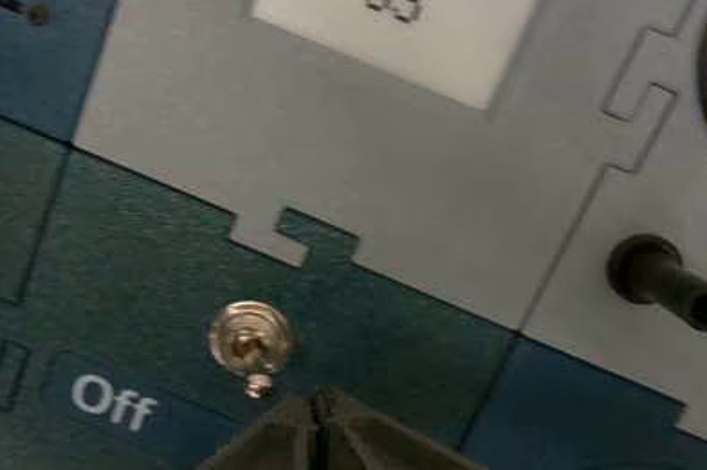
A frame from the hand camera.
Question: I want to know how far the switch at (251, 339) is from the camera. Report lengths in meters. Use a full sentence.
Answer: The range from the camera to the switch at (251, 339) is 0.161 m.

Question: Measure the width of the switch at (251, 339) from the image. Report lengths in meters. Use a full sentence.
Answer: The real width of the switch at (251, 339) is roughly 0.017 m.

